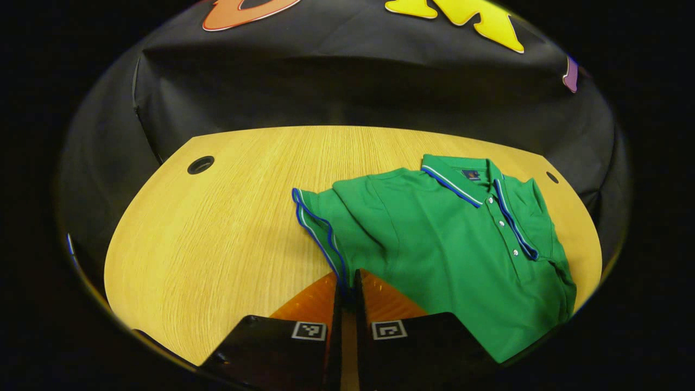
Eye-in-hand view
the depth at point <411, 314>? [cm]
7.3 centimeters

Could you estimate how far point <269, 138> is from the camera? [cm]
26.1 centimeters

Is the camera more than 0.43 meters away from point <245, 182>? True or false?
false

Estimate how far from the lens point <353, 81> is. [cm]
22.2 centimeters

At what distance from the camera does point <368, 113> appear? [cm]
27.5 centimeters

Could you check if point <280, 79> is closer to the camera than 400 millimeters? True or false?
true

